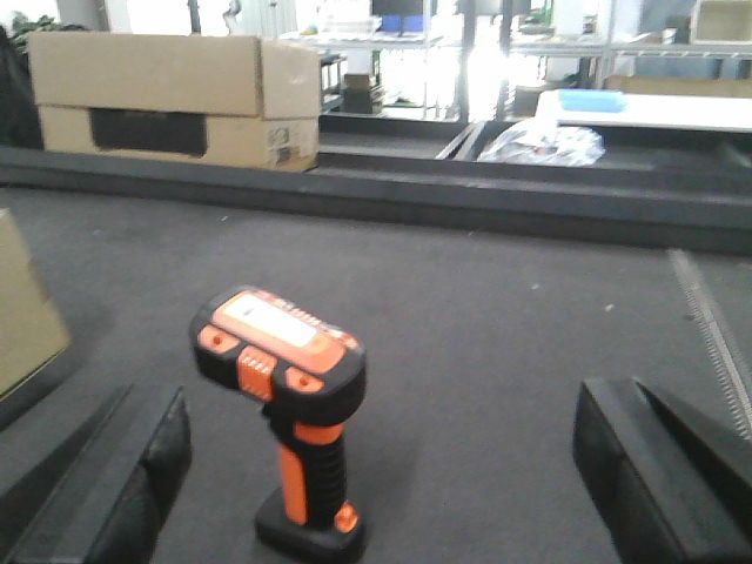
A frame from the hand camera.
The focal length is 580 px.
the dark printed panel, width
Answer: roughly 7.0 cm
Estimate how far the scanner gun lies from the dark printed panel in the physical scene.
Answer: roughly 90.3 cm
